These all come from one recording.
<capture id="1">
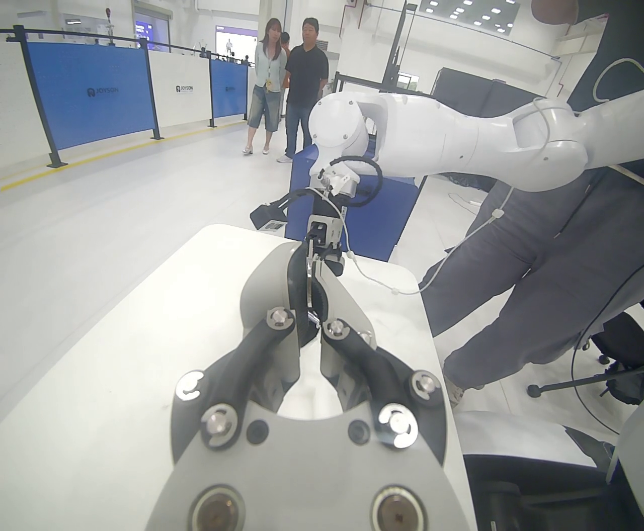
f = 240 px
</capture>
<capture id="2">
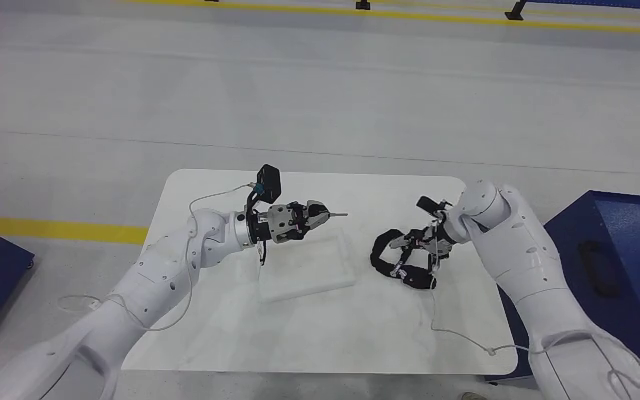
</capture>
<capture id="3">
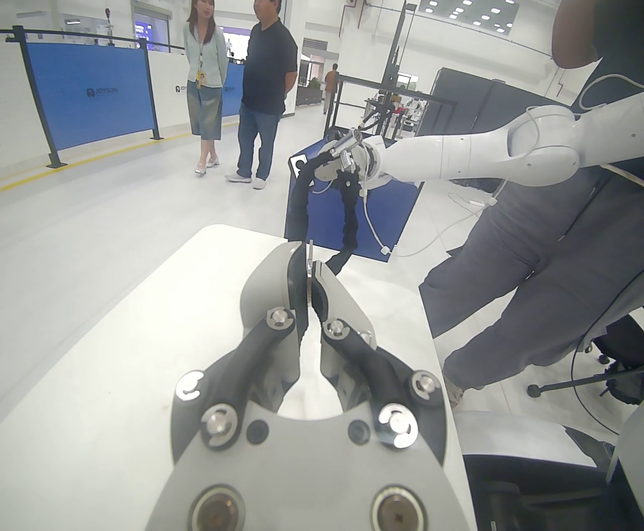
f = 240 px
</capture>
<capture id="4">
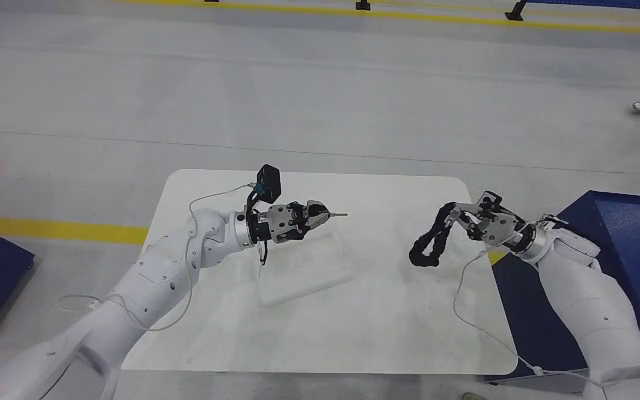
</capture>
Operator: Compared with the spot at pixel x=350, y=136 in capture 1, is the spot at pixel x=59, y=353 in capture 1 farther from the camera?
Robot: yes
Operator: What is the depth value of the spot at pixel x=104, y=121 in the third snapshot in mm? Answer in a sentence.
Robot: I'd estimate 2546 millimeters.
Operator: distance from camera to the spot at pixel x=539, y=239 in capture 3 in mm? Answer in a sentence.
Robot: I'd estimate 567 millimeters.
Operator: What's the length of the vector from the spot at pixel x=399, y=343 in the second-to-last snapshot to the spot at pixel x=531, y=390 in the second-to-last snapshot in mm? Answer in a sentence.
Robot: The distance is about 1247 millimeters.
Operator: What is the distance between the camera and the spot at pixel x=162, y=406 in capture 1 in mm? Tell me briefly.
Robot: Close to 308 millimeters.
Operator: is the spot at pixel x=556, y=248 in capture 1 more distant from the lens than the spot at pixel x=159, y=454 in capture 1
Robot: yes
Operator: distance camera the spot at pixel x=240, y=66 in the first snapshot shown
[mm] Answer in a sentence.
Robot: Its depth is about 4551 millimeters.
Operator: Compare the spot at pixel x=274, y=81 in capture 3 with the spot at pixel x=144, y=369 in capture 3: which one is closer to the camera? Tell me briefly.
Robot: Going with the spot at pixel x=144, y=369 in capture 3.
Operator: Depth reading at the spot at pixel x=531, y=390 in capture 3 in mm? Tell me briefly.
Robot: Roughly 1138 millimeters.
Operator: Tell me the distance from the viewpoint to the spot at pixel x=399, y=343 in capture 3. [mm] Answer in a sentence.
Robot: The camera is 465 millimeters from the spot at pixel x=399, y=343 in capture 3.
